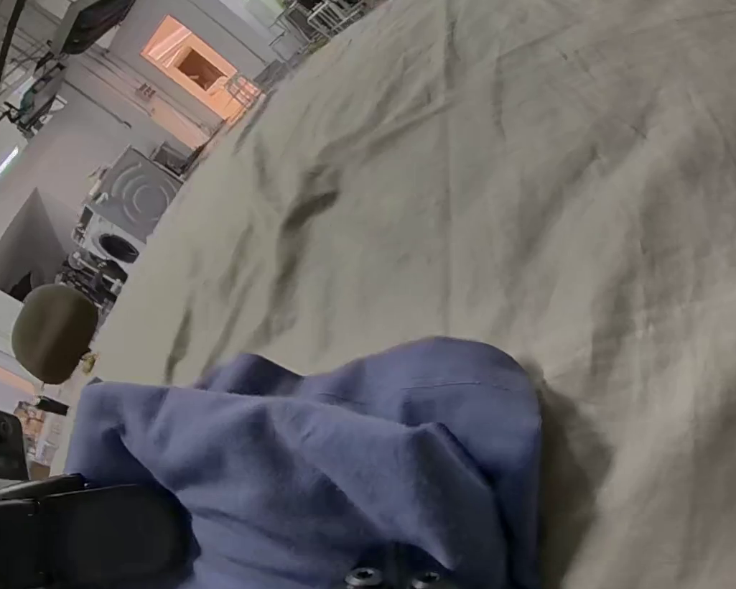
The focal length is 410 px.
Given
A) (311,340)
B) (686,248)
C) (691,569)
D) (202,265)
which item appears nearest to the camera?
(691,569)

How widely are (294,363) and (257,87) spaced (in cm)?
742.8

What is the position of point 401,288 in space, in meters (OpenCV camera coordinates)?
(0.014, -0.003, 0.178)

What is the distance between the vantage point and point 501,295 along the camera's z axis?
0.139 metres

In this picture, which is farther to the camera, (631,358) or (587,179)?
(587,179)

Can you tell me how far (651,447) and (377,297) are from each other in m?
0.130

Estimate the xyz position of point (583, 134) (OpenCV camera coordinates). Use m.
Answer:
(0.090, -0.074, 0.155)

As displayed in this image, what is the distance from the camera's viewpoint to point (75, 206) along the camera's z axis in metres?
5.921

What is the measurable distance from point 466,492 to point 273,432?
0.059 metres

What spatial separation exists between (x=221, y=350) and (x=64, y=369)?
1.613 m

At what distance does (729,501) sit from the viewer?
6.0cm

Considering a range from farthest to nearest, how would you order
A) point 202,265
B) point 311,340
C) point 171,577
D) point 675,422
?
point 202,265, point 311,340, point 171,577, point 675,422

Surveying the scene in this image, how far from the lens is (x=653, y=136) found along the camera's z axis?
0.130m

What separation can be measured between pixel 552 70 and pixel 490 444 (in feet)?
0.689

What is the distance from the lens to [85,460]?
141 millimetres

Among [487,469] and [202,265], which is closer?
[487,469]

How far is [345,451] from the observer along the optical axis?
99 millimetres

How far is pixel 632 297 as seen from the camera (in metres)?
0.106

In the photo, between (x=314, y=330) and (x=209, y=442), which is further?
(x=314, y=330)

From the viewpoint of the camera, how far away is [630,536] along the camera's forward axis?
7.2cm

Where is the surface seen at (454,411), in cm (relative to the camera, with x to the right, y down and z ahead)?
(2.4, 3.2, 10.6)

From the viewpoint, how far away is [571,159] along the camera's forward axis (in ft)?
0.499

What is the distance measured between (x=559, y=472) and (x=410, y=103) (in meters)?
0.273
